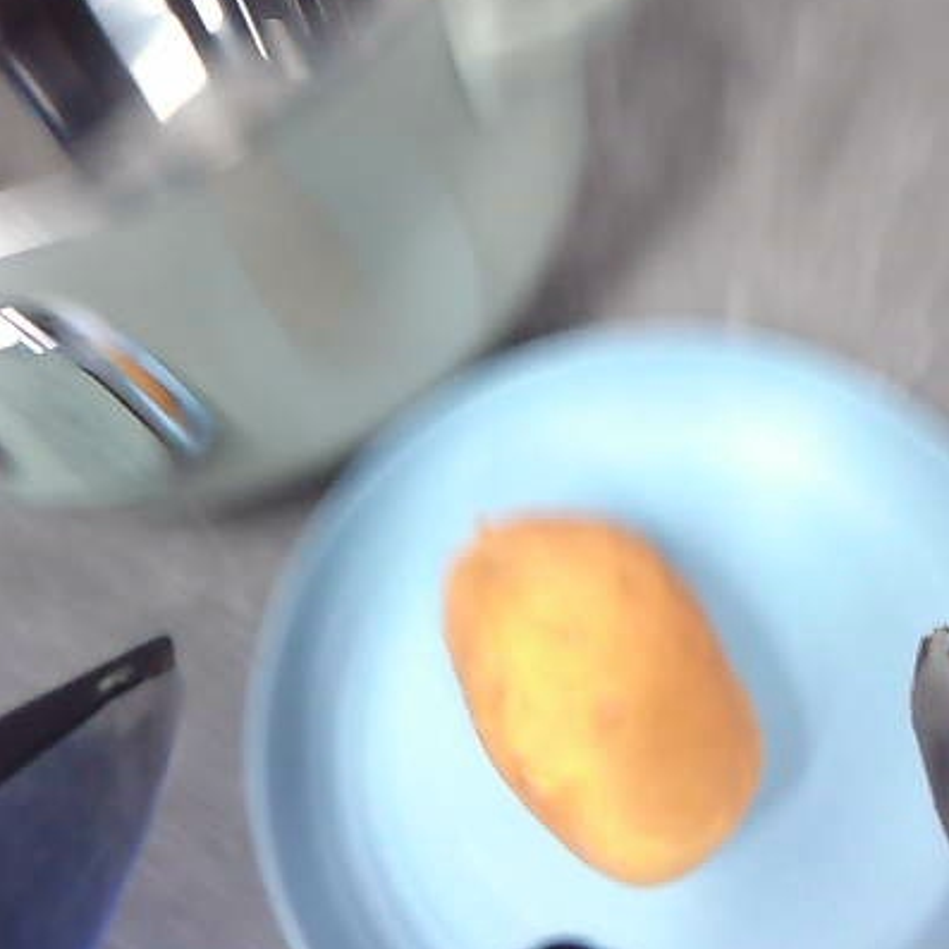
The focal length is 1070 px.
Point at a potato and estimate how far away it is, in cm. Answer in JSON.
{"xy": [613, 711], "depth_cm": 22.7}
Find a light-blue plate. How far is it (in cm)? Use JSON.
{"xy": [830, 519], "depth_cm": 29.6}
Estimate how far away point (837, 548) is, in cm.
29.2
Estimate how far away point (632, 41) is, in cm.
39.5
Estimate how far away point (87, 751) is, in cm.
10.6
